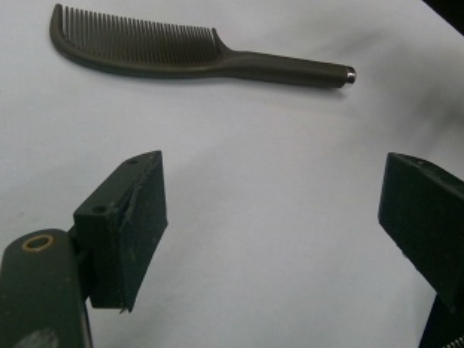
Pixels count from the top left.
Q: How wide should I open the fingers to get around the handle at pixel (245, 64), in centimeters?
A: 1.8 cm
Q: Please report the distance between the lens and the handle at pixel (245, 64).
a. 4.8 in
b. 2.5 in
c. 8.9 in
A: c.
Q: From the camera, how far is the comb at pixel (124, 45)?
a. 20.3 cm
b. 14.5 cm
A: a.
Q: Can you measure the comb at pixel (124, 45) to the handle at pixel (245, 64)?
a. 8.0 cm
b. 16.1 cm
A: a.
